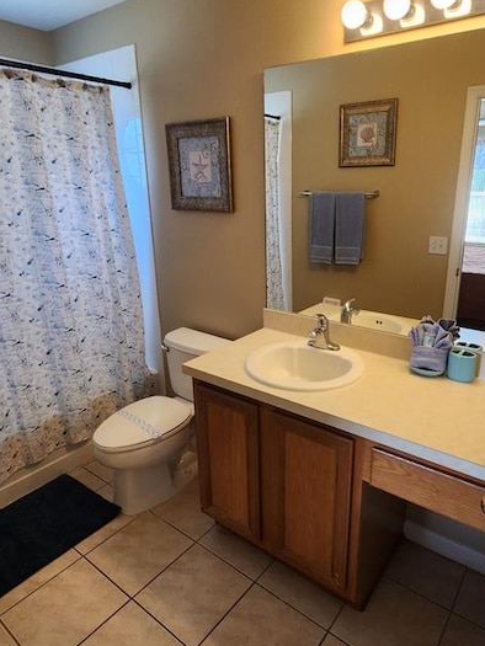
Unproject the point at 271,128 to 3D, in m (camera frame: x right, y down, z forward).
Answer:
(0.13, -0.84, 1.79)

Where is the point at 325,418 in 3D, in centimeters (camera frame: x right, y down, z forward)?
(26, 29, 129)

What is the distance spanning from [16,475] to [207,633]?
1309 mm

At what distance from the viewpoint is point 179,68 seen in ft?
6.79

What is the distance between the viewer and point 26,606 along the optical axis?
1.72 metres

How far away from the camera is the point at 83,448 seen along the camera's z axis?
253cm

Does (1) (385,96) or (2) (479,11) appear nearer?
(2) (479,11)

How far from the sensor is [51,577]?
183 cm

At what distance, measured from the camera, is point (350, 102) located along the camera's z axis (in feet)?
5.05

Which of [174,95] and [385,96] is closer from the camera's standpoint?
[385,96]

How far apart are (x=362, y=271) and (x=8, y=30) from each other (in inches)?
96.5

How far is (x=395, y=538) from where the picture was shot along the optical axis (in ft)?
5.71

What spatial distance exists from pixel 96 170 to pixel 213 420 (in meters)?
1.48

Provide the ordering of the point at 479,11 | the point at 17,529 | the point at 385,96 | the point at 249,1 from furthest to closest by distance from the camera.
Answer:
the point at 17,529
the point at 249,1
the point at 385,96
the point at 479,11

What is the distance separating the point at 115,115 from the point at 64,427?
69.2 inches

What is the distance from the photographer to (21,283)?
6.95 ft

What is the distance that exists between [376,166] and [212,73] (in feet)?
3.10

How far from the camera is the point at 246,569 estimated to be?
1761mm

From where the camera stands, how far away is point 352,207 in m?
1.63

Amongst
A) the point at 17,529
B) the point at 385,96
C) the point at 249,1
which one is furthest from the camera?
the point at 17,529

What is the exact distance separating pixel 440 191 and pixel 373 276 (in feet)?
1.30

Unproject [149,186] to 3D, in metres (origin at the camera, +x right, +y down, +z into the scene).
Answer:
(-0.51, -0.78, 2.45)

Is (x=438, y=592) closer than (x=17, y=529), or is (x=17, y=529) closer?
(x=438, y=592)
